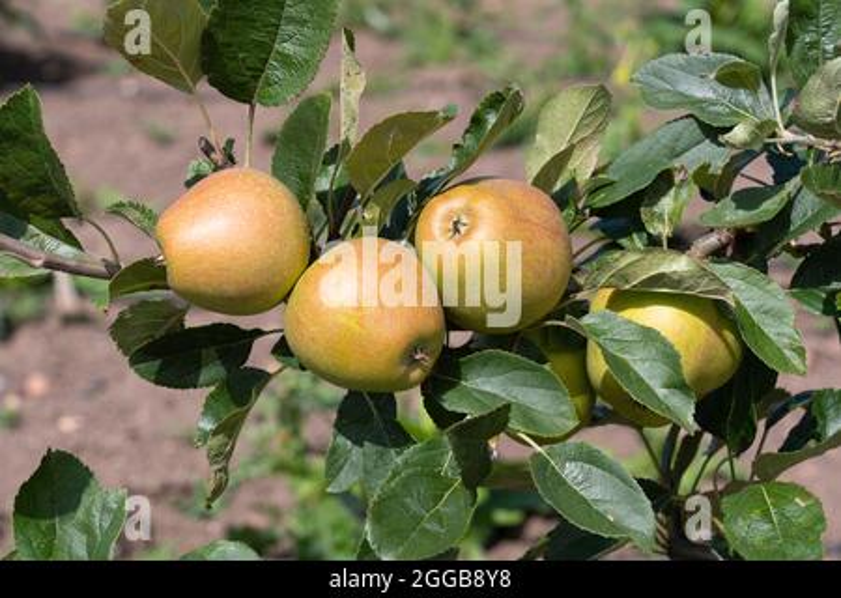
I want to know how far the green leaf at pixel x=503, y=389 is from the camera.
Roughly 0.904 metres
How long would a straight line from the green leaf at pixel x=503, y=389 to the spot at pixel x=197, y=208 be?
Roughly 0.159 metres
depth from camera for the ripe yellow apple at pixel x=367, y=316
Roughly 0.871 metres
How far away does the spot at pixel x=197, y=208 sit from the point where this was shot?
Roughly 0.881 metres
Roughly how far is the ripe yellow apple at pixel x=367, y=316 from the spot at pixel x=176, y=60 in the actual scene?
Roughly 0.156 metres
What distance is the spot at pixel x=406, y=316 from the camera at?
Roughly 0.873 metres
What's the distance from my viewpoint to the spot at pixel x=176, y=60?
Roughly 0.922 metres
